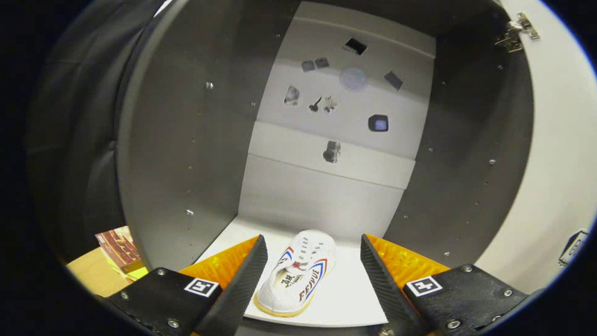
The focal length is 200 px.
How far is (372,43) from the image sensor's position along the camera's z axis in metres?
0.344

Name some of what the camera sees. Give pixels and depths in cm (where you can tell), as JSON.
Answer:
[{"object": "shoe cabinet", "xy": [181, 128], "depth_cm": 16.1}, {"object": "reddish box", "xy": [117, 246]}, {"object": "metal hinge", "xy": [512, 33]}, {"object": "white shoe", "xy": [299, 277]}]

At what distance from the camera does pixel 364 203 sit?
420mm

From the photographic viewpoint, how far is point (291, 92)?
0.376 metres

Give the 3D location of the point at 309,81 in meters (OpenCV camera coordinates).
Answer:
(0.019, -0.198, 0.372)

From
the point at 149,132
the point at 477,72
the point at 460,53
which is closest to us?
the point at 149,132

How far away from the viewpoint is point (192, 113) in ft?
0.561

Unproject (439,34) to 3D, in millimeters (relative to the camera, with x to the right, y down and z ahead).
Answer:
(317, -350, 274)

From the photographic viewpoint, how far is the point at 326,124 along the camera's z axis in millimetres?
390

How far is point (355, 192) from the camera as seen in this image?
1.363ft

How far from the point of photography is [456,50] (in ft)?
0.799

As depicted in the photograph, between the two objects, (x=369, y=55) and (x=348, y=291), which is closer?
(x=348, y=291)

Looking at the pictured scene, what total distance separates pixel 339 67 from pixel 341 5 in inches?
7.62

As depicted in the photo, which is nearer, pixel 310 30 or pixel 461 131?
pixel 461 131

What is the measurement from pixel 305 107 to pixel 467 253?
0.398 metres

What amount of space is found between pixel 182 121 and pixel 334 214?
1.184 feet

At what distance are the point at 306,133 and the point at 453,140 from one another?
27.9 cm

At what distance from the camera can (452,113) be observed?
0.910 ft
